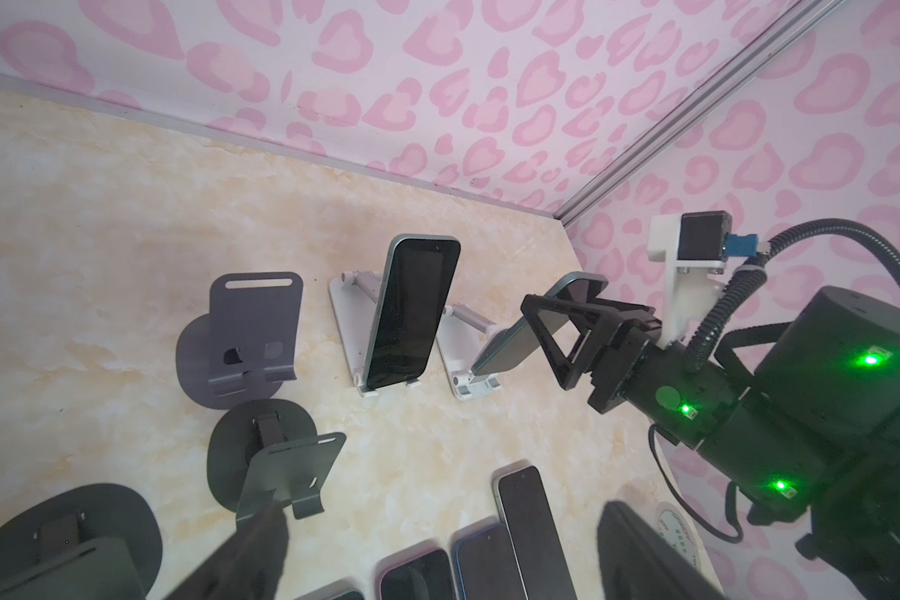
Relative to the gripper, the blue-edged phone at pixel (x=493, y=595) is on the right.
The fingertips would draw level with the blue-edged phone at pixel (x=493, y=595) after a forward move of 5.3 inches.
